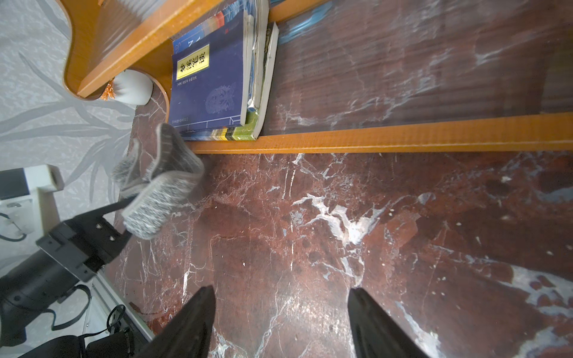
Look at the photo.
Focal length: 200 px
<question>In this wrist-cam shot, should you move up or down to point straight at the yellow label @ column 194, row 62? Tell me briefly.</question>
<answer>I'd say up.</answer>
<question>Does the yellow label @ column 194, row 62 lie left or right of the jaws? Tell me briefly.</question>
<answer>Pretty sure it's left.</answer>
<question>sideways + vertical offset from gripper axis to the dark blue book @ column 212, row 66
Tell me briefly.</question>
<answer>It's 10.2 centimeters to the left and 9.6 centimeters up.</answer>
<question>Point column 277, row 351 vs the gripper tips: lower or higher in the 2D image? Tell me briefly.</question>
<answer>Point column 277, row 351 is lower in the 2D image.</answer>
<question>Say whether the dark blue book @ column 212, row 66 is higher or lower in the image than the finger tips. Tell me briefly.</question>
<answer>The dark blue book @ column 212, row 66 is higher in the image.</answer>
